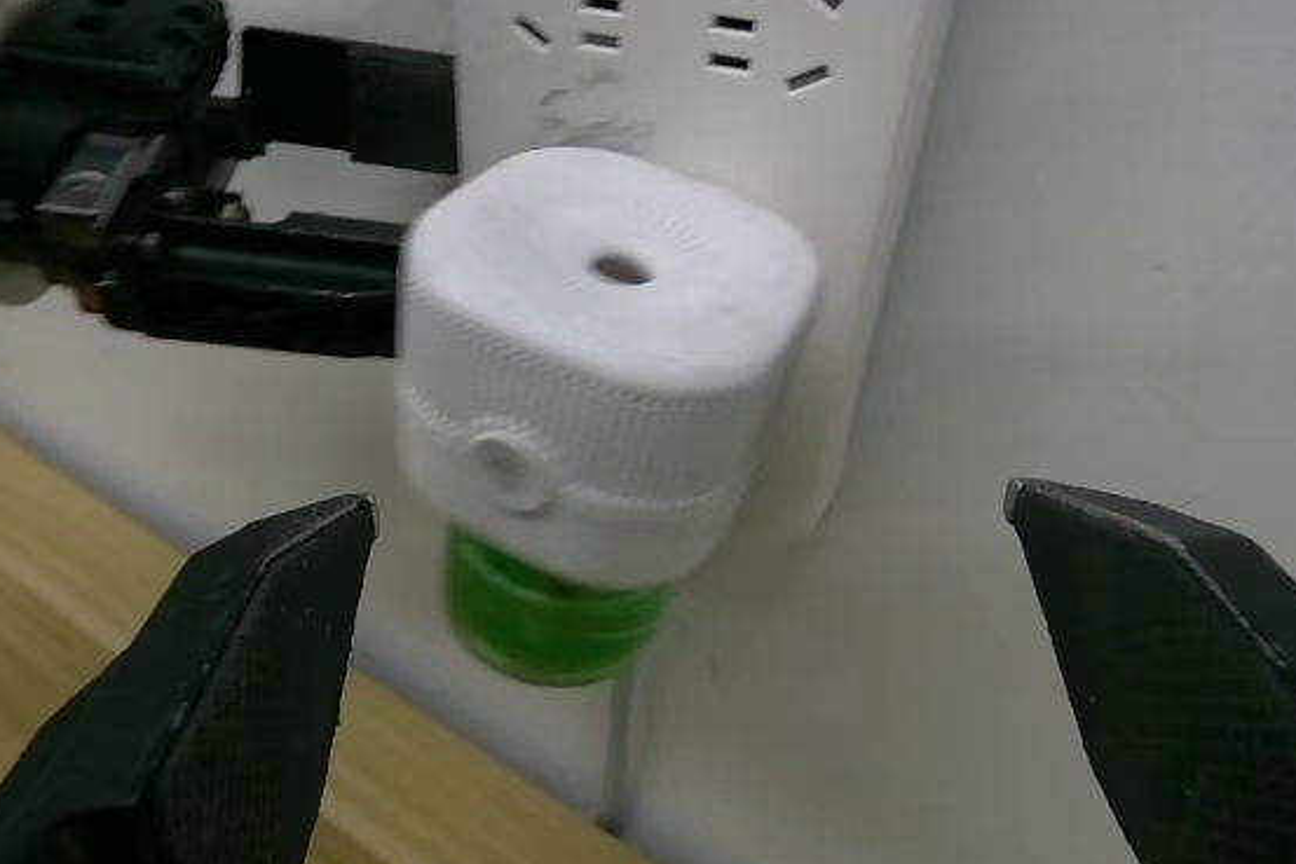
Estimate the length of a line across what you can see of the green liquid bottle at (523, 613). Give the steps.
Real size ≈ 3.9 cm
Opposite edges: (446, 592), (643, 648)
Size in pixels = √((643 − 446)² + (648 − 592)²) = 205 px
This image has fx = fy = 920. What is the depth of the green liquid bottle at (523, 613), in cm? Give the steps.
Distance from the camera = focal length × real size / size in pixels = 920 × 3.9 / 205 = 17.5 cm
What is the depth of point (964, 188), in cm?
17.3
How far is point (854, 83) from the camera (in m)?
0.15
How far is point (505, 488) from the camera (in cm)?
13.2
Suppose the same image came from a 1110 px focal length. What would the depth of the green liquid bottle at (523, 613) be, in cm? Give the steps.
Distance from the camera = focal length × real size / size in pixels = 1110 × 3.9 / 205 = 21.1 cm
